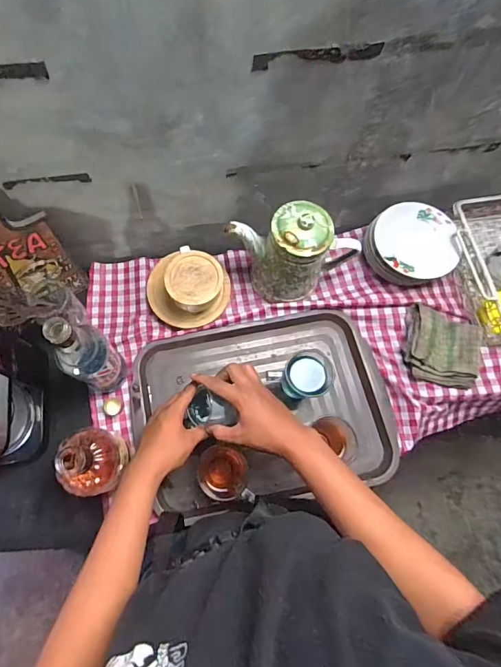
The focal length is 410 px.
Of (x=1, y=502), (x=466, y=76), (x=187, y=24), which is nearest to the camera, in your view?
(x=187, y=24)

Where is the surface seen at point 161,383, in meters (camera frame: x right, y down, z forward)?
(-0.166, 0.082, 0.734)

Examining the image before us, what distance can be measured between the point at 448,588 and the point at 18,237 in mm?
695

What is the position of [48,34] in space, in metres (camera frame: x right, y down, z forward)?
(-0.197, -0.292, 0.342)

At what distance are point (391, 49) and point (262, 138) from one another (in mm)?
180

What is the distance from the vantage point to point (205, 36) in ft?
1.246

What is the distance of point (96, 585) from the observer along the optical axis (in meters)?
0.432

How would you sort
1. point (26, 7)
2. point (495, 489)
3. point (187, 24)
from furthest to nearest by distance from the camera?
point (495, 489) > point (187, 24) > point (26, 7)

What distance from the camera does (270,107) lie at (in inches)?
19.65

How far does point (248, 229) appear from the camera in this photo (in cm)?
65.1

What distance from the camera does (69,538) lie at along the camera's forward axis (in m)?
0.692

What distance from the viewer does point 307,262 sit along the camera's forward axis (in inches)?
25.78

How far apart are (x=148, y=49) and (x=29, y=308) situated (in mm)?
436

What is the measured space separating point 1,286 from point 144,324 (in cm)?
25.4

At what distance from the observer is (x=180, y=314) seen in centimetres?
74.4

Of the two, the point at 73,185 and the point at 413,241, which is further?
the point at 413,241

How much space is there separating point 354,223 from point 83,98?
566 mm

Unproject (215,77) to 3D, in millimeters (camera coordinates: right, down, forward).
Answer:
(-42, -296, 434)

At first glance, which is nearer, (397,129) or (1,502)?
(397,129)

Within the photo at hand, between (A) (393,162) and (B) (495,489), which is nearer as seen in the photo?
(A) (393,162)

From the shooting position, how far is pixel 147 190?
611 millimetres

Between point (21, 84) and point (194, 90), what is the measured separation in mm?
192

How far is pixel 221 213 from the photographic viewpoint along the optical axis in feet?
2.303
